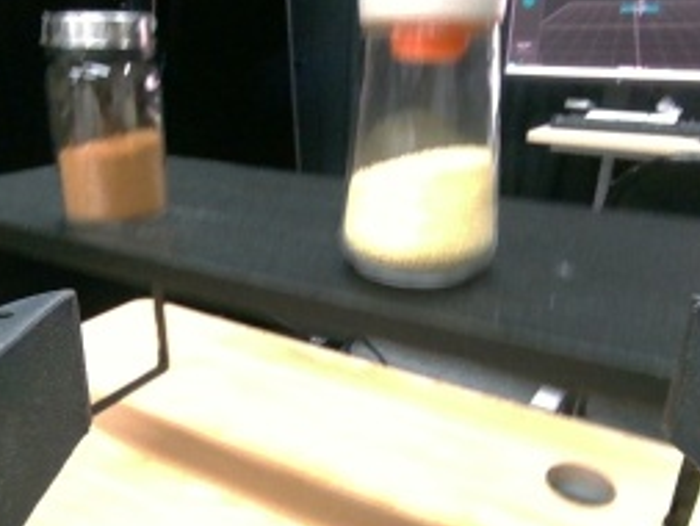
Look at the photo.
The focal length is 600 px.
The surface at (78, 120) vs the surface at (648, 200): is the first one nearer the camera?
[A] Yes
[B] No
A
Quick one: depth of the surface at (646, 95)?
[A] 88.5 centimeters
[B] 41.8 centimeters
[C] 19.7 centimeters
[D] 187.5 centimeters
D
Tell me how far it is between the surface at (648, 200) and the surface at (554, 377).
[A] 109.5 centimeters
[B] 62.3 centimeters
A
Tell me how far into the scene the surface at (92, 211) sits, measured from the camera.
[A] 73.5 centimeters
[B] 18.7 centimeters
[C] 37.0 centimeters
C
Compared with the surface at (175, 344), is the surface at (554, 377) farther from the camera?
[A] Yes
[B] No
B
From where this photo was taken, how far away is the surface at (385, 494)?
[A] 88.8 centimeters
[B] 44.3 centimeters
B
